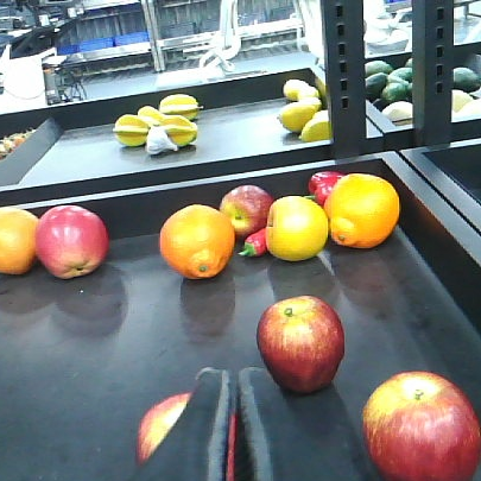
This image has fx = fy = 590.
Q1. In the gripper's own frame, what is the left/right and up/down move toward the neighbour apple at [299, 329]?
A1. Right by 6.1cm, then down by 15.2cm.

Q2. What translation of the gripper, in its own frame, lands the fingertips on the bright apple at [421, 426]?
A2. Right by 12.0cm, then down by 15.3cm, then forward by 20.4cm.

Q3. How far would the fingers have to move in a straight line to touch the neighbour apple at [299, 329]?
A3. 37.2cm.

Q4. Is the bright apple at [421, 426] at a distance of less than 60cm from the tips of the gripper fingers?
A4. Yes.

